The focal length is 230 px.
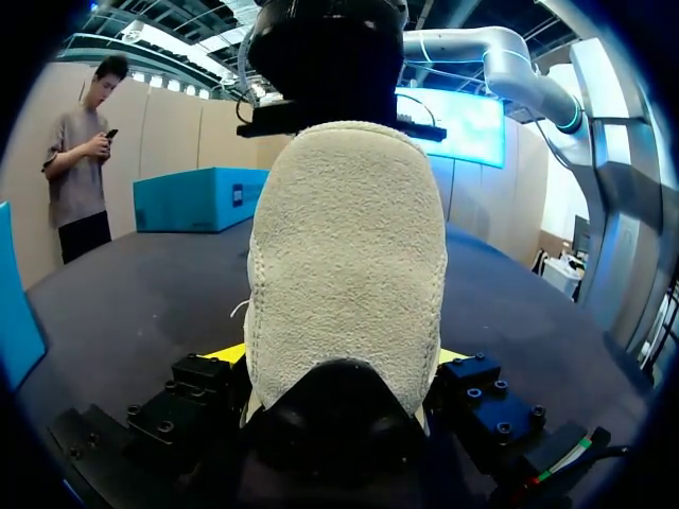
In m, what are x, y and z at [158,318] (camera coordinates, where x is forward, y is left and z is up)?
(0.151, 0.162, -0.054)

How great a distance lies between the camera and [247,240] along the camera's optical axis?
39.1 cm

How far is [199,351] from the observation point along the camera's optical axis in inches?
5.07

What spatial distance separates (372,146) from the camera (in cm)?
7.1

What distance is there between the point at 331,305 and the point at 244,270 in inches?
8.93

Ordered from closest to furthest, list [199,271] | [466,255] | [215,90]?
[199,271], [466,255], [215,90]

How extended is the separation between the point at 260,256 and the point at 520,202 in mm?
2748

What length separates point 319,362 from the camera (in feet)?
0.21

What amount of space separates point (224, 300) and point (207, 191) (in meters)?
0.31

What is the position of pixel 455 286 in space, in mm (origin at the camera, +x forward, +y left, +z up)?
(253, -148, -34)

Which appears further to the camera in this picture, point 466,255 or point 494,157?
point 494,157

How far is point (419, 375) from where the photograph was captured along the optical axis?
0.223 ft

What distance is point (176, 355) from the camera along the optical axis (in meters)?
0.12

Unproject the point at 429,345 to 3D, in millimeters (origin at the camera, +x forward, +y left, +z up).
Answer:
(70, -32, -30)

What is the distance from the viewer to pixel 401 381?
0.219 ft

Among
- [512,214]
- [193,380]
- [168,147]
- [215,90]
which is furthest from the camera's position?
[215,90]

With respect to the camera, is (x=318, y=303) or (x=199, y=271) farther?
(x=199, y=271)

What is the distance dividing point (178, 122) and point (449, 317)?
2.63 metres

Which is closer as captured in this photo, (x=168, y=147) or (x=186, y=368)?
(x=186, y=368)

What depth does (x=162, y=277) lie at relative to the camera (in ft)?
0.74

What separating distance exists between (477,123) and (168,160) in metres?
2.93

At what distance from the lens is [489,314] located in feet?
0.63

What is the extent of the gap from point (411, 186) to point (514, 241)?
278.1cm
